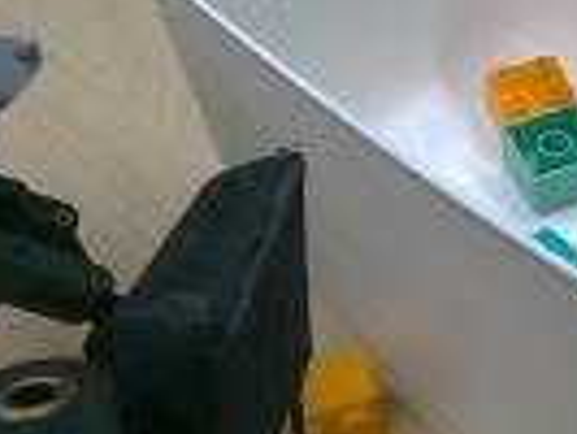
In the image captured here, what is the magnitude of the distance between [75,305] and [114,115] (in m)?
0.177

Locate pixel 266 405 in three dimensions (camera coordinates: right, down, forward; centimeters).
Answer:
(-0.1, 1.6, 8.3)

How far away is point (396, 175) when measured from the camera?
0.198 m

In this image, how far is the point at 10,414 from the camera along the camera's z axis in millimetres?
69

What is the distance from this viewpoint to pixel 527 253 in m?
0.173

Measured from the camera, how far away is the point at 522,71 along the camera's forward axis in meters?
0.373

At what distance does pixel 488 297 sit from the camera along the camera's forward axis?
0.201 m

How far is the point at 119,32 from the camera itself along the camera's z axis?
0.486 metres

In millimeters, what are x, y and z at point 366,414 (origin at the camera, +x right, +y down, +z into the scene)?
(25, 60, 291)

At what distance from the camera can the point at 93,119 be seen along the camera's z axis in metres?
0.448

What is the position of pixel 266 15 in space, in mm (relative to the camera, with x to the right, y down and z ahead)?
(-7, -72, 336)

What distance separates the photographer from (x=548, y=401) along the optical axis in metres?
0.213

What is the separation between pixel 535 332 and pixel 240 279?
0.131 m

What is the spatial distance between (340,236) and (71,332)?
0.483ft

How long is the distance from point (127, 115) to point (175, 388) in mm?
381

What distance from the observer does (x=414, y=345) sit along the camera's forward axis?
0.274 meters
